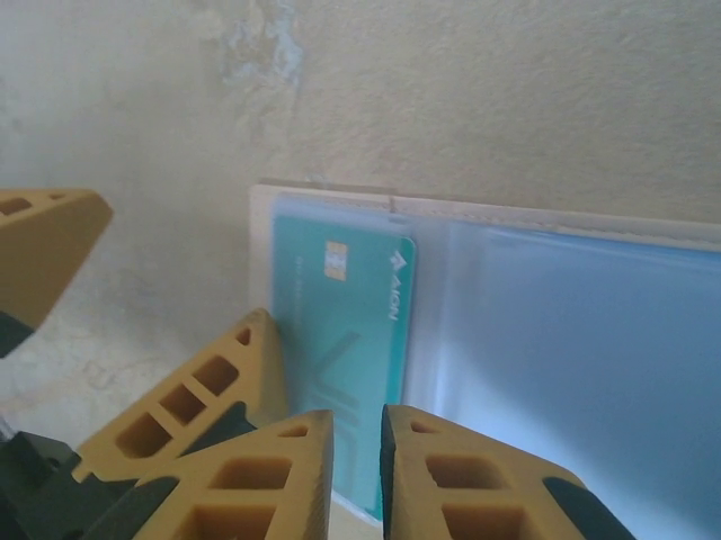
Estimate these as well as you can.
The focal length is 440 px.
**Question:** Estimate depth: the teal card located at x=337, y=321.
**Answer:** 0.138 m from the camera.

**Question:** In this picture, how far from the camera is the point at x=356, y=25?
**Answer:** 0.120 m or so.

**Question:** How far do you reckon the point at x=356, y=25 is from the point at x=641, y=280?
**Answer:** Best guess: 0.095 m.

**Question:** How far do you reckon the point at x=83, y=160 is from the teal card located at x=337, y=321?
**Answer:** 0.194 m or so.

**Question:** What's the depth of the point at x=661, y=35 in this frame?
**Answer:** Around 0.080 m.

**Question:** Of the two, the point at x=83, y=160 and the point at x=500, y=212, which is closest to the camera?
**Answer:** The point at x=500, y=212 is nearer.

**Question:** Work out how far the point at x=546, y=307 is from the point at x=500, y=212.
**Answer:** Estimated: 0.024 m.

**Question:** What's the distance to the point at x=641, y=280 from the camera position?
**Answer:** 0.088 m, roughly.

